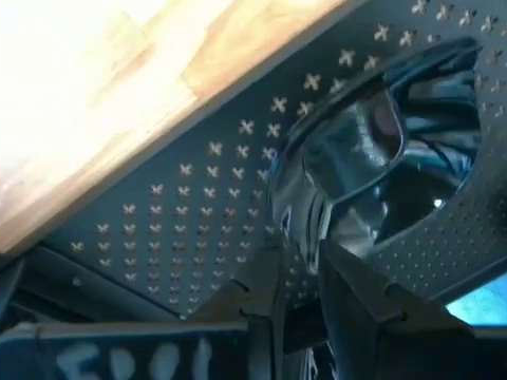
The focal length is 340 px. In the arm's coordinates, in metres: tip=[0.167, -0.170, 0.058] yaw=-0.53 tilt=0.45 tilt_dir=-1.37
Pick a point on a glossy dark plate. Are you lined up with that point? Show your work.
Glossy dark plate: at (397, 158)
Spot straight below the gripper: (258, 160)
Offset right in the image ≈ 0.055 m
Offset up in the image ≈ 0.003 m
Image right, in the arm's axes = (cos(yaw), sin(yaw)) = (cos(-0.53), sin(-0.53)) = (0.863, -0.506)
Image up, in the arm's axes = (-sin(yaw), cos(yaw)) = (0.506, 0.863)
Move = offset right × image right + offset up × image up = 0.055 × (0.863, -0.506) + 0.003 × (0.506, 0.863) = (0.049, -0.025) m
New position = tip + move = (0.167, -0.170) + (0.049, -0.025) = (0.216, -0.195) m
Distance to move = √(0.049² + (-0.025)²) = 0.055 m
Lined up (within 0.02 m)? 0.055 ≥ 0.02, so no
